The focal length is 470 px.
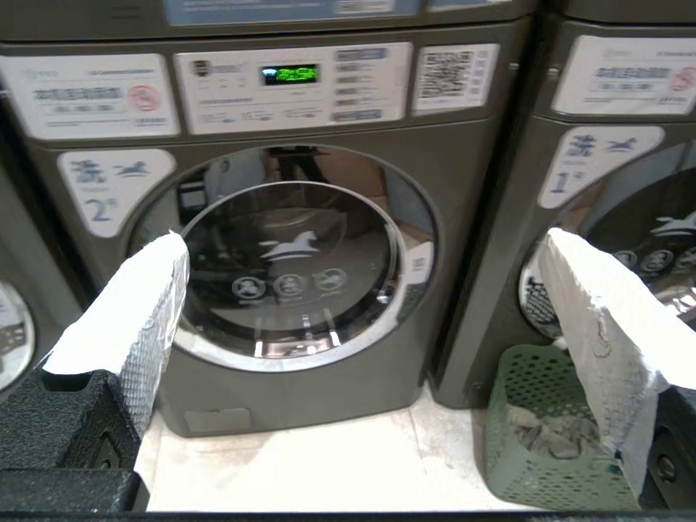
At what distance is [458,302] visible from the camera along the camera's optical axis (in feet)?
3.469

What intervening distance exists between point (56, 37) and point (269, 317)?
0.570 meters

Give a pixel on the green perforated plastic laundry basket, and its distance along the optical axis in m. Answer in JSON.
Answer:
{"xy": [513, 470], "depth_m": 1.045}

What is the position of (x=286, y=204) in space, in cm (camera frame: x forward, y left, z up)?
(74.0, 9.8, 9.0)

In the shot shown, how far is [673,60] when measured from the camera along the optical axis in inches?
25.07

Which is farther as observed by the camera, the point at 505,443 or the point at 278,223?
the point at 505,443

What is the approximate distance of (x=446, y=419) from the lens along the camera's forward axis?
1289 mm

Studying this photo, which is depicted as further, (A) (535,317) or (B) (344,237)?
(A) (535,317)

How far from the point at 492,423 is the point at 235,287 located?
712 mm

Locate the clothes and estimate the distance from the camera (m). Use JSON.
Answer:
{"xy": [550, 434], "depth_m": 1.166}

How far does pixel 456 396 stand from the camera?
1.261 meters

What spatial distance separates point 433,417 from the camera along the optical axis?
4.232ft

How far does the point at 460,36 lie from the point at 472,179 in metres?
0.240

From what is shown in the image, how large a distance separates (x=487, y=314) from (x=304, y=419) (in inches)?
21.19

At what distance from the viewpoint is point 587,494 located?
1.015 meters

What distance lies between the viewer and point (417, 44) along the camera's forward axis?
23.13 inches

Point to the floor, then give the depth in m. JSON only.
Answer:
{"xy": [325, 463], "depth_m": 1.185}

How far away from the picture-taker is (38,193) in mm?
716

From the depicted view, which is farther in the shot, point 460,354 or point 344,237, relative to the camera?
point 460,354

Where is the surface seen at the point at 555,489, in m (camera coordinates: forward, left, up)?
(1.033, -0.447, -0.492)
